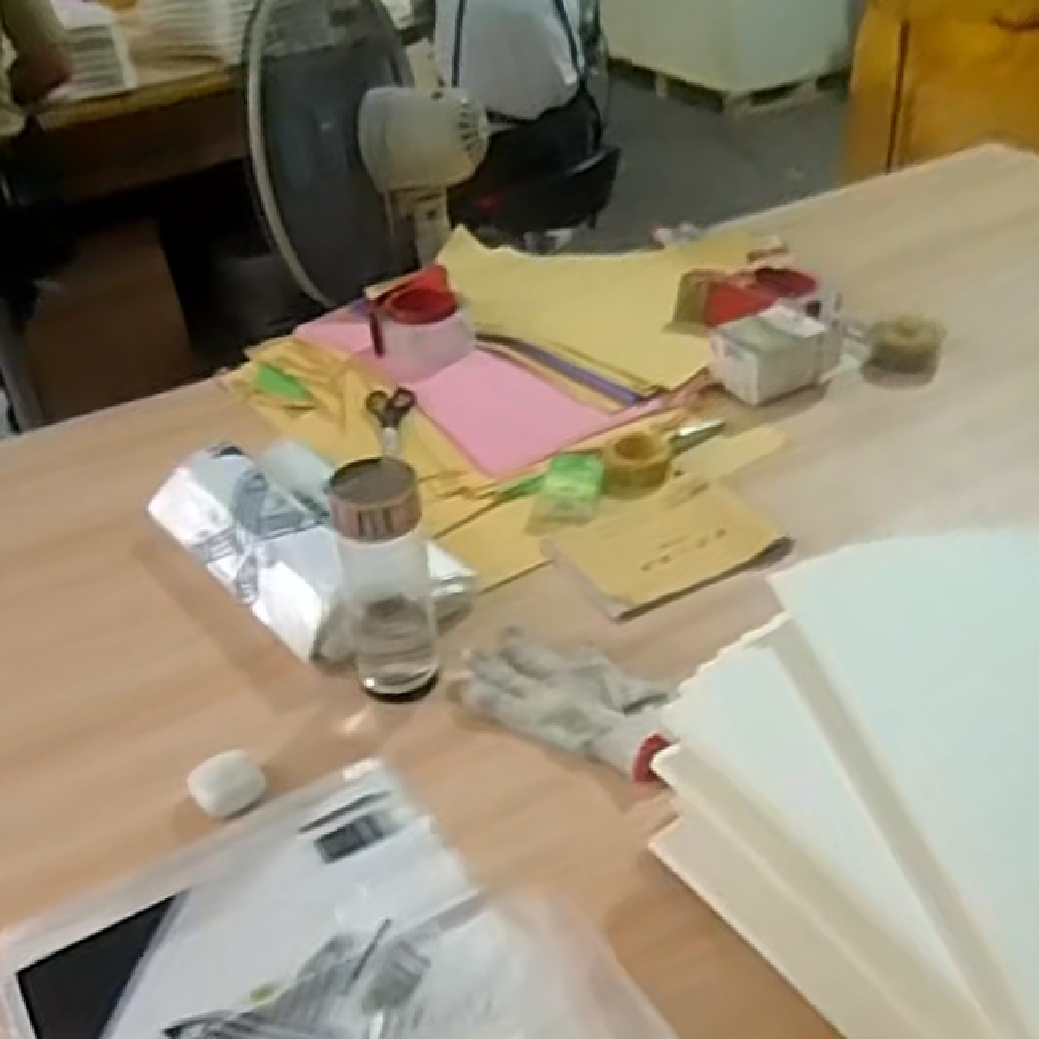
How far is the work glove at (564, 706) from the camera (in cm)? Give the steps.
Edge pixels: (462, 657), (669, 741)
Physical size ≈ 16.9 cm
Size in the image = √((669 - 462)² + (741 - 657)²) = 223 px
Focal length ≈ 1150 px
Depth = focal length × physical size / size in the image = 1150 × 16.9 / 223 = 87.2 cm
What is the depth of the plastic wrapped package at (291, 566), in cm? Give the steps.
Edge pixels: (209, 449), (441, 623)
Physical size ≈ 26.3 cm
Size in the image = √((441 - 209)² + (623 - 449)²) = 290 px
Depth = focal length × physical size / size in the image = 1150 × 26.3 / 290 = 104.3 cm
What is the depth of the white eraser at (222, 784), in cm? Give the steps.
Edge pixels: (194, 803), (259, 765)
Physical size ≈ 5.4 cm
Size in the image = √((259 - 194)² + (803 - 765)²) = 75 px
Depth = focal length × physical size / size in the image = 1150 × 5.4 / 75 = 82.8 cm
